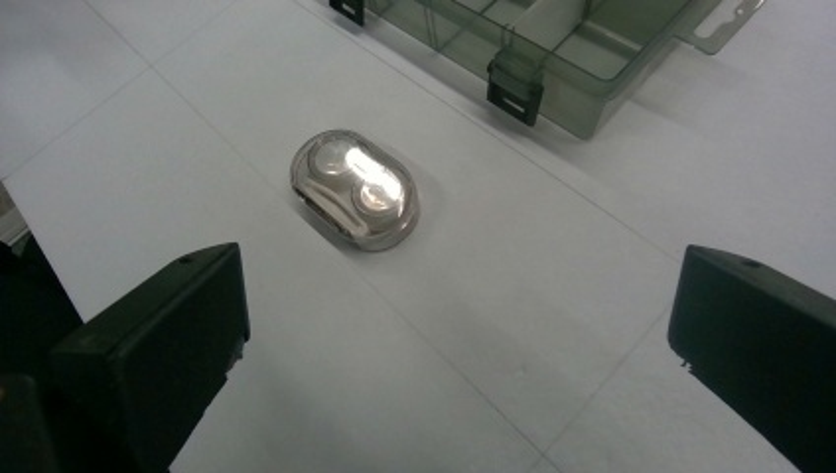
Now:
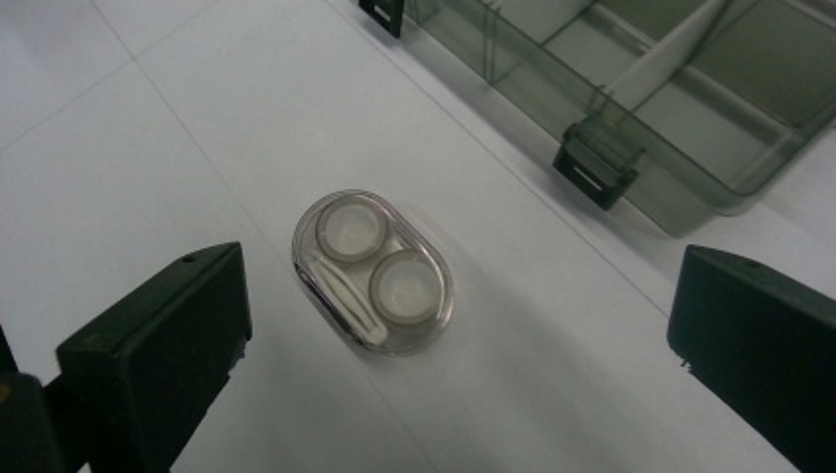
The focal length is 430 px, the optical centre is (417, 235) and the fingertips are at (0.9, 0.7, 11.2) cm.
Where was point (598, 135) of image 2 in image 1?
[509, 61]
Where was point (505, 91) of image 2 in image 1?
[447, 53]
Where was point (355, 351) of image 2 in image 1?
[345, 253]
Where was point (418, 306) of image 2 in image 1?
[391, 204]
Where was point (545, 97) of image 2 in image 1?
[473, 46]
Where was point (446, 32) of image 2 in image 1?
[400, 18]
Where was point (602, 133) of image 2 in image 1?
[512, 58]
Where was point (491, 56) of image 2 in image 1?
[433, 26]
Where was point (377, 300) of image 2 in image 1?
[359, 204]
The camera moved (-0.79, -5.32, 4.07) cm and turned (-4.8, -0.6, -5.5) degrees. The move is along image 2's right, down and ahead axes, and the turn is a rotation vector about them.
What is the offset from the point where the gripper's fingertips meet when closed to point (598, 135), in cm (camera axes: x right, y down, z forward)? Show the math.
Match in image 1: (509, 61)
Lens distortion: small
Corrected for the turn = (509, 61) rotated by (4.8, 0.6, 5.5) degrees = (536, 27)
Parallax in y = 27 - 135 = -108 px
Pixels from centre = 27 - 235 = -208 px
Depth = (focal length × move down - pixels from centre × move ahead) / parallax = (430 × (-5.32) - (-208) × 4.07) / (-108) = (-2287.6 - (-846.56)) / (-108) = -1441.04 / (-108) = 13.3 cm
Right of the camera = (x - centre x) × depth / focal length = (598 - 417) × 13.3 / 430 = 5.6 cm
Down from the camera = (y - centre y) × depth / focal length = (135 - 235) × 13.3 / 430 = -3.1 cm
From the fingertips = (right, down, depth) - fingertips = (5.6, -3.1, 13.3) - (0.9, 0.7, 11.2) = (4.7, -3.8, 2.1) cm
Is that point where the fingertips would close? no
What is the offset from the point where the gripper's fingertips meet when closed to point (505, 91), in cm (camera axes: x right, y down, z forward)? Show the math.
Match in image 1: (447, 53)
Lens distortion: small
Corrected for the turn = (447, 53) rotated by (4.8, 0.6, 5.5) degrees = (473, 13)
Parallax in y = 13 - 91 = -78 px
Pixels from centre = 13 - 235 = -222 px
Depth = (focal length × move down - pixels from centre × move ahead) / parallax = (430 × (-5.32) - (-222) × 4.07) / (-78) = (-2287.6 - (-903.54)) / (-78) = -1384.06 / (-78) = 17.7 cm
Right of the camera = (x - centre x) × depth / focal length = (505 - 417) × 17.7 / 430 = 3.6 cm
Down from the camera = (y - centre y) × depth / focal length = (91 - 235) × 17.7 / 430 = -5.9 cm
From the fingertips = (right, down, depth) - fingertips = (3.6, -5.9, 17.7) - (0.9, 0.7, 11.2) = (2.7, -6.6, 6.5) cm
Is that point where the fingertips would close? no
